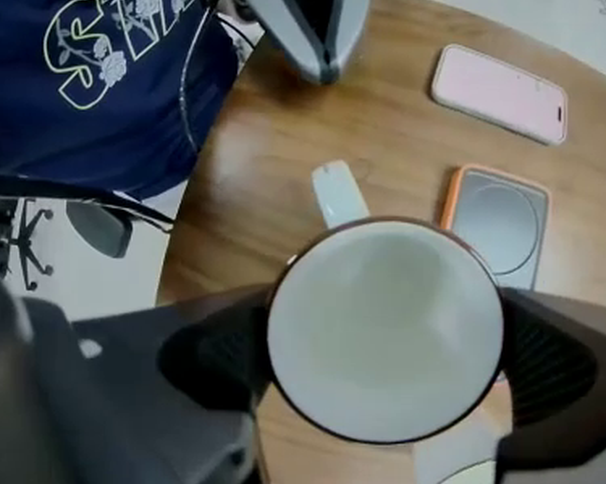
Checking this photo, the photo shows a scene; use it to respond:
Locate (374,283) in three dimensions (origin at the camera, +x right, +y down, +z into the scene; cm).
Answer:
(1.9, 1.2, 6.9)

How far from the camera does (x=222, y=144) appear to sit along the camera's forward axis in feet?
0.790

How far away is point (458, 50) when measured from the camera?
16.0cm

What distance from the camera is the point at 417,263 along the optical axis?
0.210 feet

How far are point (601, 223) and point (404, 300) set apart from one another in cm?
30.0

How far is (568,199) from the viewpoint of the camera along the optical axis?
0.154 metres

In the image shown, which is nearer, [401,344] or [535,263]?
[401,344]

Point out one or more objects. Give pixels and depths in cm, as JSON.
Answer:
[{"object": "white mug", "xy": [385, 321], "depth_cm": 6.8}]

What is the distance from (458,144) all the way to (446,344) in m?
0.196

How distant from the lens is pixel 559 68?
13.1 centimetres

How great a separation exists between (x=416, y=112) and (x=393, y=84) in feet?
0.125

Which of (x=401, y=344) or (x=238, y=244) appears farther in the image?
(x=238, y=244)

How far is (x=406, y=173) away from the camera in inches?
7.75

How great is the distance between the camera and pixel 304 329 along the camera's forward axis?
74mm

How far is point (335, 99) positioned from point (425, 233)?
0.200 m

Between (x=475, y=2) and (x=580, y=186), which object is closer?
(x=580, y=186)

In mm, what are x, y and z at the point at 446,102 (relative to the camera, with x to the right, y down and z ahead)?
(129, -128, 173)

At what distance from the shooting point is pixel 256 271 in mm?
236
